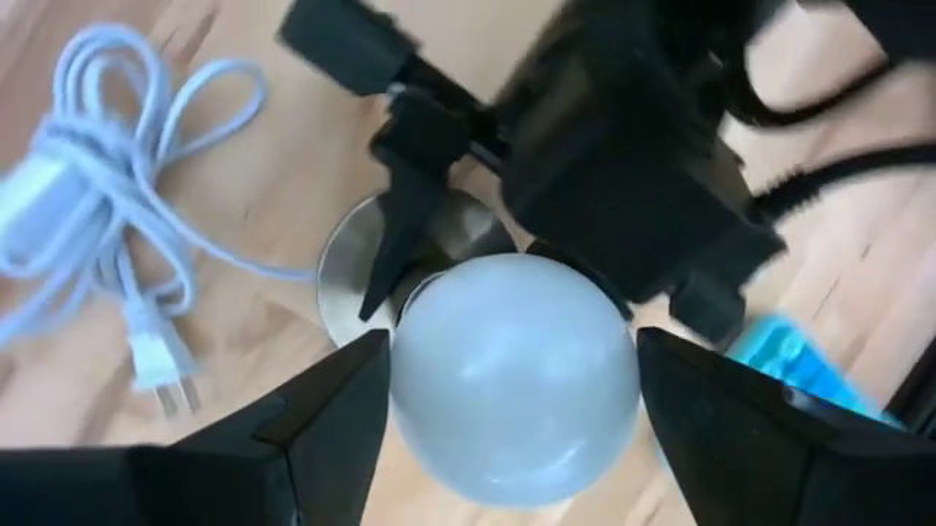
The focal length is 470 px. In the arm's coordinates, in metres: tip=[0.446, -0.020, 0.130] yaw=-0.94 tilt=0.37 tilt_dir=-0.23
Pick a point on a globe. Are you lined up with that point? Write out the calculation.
Globe: at (511, 371)
Going straight down, the gripper lands at: (517, 346)
Gap right in the picture ≈ -0.007 m
Gap up in the picture ≈ 0.000 m
Picture right, in the arm's axes = (cos(yaw), sin(yaw)) = (cos(-0.94), sin(-0.94)) = (0.590, -0.808)
Picture up, in the arm's axes = (-sin(yaw), cos(yaw)) = (0.808, 0.590)
Move = gap right * picture right + gap up * picture up = -0.007 * (0.590, -0.808) + 0.000 * (0.808, 0.590) = (-0.004, 0.006) m
New position = tip + move = (0.446, -0.020) + (-0.004, 0.006) = (0.442, -0.014) m
Length of the move = sqrt((-0.004)^2 + 0.006^2) = 0.007 m
Lined up (within 0.02 m)? 0.007 < 0.02, so yes
